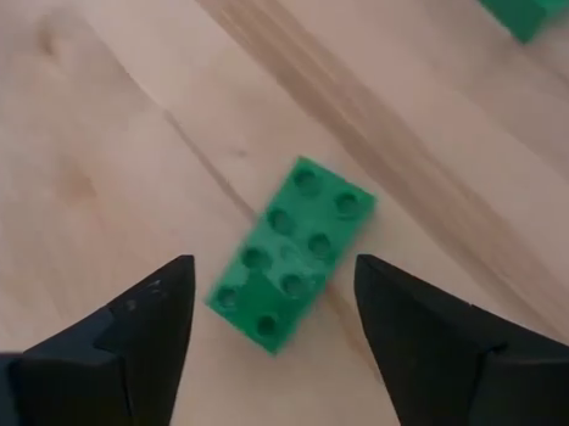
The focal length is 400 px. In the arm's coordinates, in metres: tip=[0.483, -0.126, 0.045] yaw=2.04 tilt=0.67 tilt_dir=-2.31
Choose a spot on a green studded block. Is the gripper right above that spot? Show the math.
Green studded block: pixel (295, 256)
Spot straight below the gripper: (290, 286)
Gap right in the image ≈ 0.002 m
Gap up in the image ≈ 0.009 m
Image right, in the arm's axes = (cos(yaw), sin(yaw)) = (cos(2.04), sin(2.04)) = (-0.452, 0.892)
Image up, in the arm's axes = (-sin(yaw), cos(yaw)) = (-0.892, -0.452)
Move = gap right · image right + gap up · image up = 0.002 · (-0.452, 0.892) + 0.009 · (-0.892, -0.452) = (-0.009, -0.002) m
Goal = tip + move = (0.483, -0.126) + (-0.009, -0.002) = (0.474, -0.128) m
Length of the move = √((-0.009)² + (-0.002)²) = 0.009 m
Lined up (within 0.02 m)? 0.009 < 0.02, so yes
